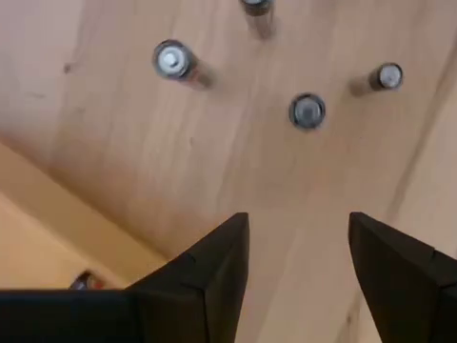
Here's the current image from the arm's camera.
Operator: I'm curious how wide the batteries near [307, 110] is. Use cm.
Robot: 1.4
